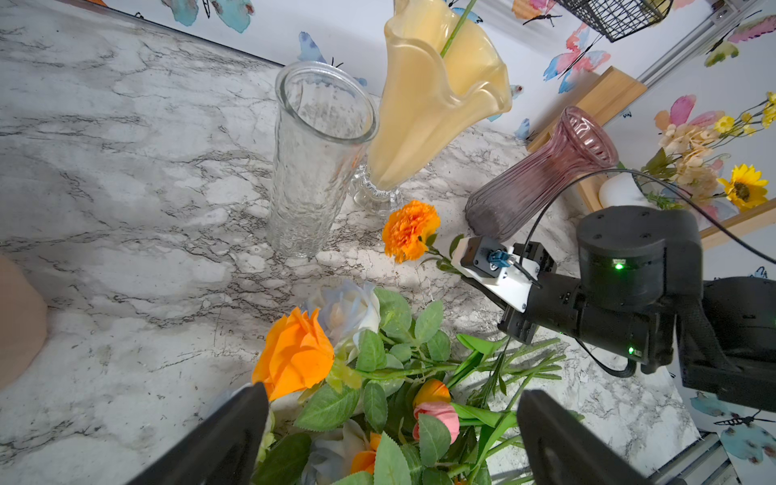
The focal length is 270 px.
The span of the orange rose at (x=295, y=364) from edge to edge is 6 cm.
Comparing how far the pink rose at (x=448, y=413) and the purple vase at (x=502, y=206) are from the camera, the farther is the purple vase.
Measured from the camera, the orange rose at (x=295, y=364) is 20 cm away.
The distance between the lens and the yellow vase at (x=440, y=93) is 23 cm.
